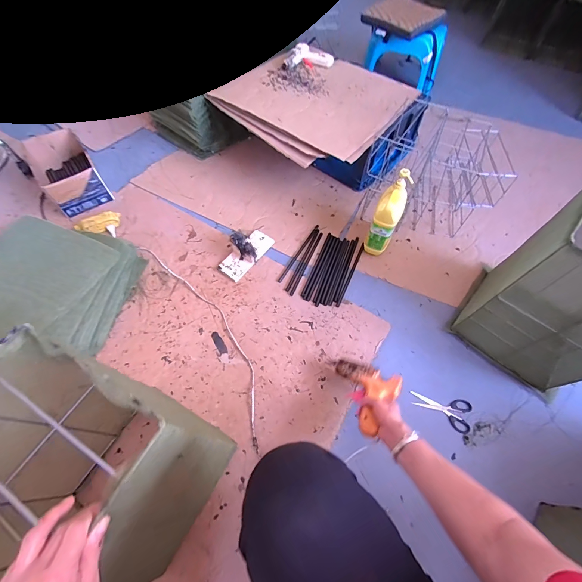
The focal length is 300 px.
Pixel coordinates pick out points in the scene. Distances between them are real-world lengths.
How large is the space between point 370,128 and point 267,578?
43.54 inches

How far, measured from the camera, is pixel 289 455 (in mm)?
303

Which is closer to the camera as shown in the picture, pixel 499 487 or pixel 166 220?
pixel 499 487

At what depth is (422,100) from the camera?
1074 mm

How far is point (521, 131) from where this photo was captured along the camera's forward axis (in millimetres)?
1182

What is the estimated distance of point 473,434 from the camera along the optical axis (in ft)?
2.368

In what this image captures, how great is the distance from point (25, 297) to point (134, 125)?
3.191 feet

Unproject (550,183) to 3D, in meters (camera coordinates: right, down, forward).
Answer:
(1.003, -0.417, 1.147)

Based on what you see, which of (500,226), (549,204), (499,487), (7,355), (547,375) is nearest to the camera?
(7,355)

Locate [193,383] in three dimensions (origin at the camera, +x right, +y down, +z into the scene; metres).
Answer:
(-0.258, 0.244, 0.785)

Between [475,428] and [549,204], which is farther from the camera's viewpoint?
[549,204]

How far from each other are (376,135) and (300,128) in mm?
237

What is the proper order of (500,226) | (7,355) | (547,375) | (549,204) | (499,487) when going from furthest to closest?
(549,204) → (500,226) → (547,375) → (499,487) → (7,355)

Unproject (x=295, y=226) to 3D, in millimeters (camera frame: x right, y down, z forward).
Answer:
(17, -228, 1049)

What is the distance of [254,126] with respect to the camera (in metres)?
0.984

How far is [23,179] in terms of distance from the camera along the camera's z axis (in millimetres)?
1158

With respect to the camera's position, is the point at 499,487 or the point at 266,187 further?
the point at 266,187

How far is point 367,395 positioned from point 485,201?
0.908m

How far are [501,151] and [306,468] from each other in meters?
1.262

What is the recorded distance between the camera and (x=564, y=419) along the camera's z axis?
744 millimetres

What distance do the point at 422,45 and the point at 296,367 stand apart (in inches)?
60.23

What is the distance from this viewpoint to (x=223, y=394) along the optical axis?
0.770m

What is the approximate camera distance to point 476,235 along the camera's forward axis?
3.324 ft
